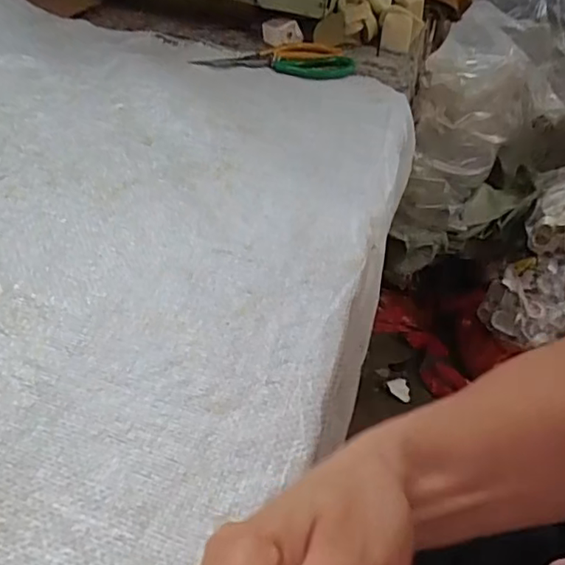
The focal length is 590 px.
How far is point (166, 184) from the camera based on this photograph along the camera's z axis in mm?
488

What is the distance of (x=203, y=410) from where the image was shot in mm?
328

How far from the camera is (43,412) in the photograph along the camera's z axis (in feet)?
1.042

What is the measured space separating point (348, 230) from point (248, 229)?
0.081 meters

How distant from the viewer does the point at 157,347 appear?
0.359 meters

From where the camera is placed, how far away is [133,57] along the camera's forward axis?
0.668 metres

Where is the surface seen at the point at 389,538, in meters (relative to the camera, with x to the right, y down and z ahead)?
(0.033, 0.080, 0.191)

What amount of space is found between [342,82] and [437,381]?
2.659 feet

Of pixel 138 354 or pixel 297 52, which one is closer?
pixel 138 354

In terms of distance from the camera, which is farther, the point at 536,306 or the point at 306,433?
the point at 536,306

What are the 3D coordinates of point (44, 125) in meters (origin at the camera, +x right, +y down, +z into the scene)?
(-0.223, -0.147, 0.541)

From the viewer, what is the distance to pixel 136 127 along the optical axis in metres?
0.556

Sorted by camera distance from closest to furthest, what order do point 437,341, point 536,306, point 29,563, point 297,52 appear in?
point 29,563, point 297,52, point 536,306, point 437,341

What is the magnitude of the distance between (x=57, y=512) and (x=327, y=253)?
24.9 cm

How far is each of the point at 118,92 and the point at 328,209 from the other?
0.924 ft

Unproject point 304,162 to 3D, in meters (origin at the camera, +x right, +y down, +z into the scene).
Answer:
(0.020, -0.109, 0.531)

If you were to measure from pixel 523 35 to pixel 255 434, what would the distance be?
124.6 centimetres

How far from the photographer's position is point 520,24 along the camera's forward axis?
4.198 feet

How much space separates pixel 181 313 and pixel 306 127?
28.4cm

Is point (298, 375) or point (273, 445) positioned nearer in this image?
point (273, 445)

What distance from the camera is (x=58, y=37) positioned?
0.706 metres

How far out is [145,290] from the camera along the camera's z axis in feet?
1.290

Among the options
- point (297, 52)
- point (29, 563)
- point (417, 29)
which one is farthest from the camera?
point (417, 29)
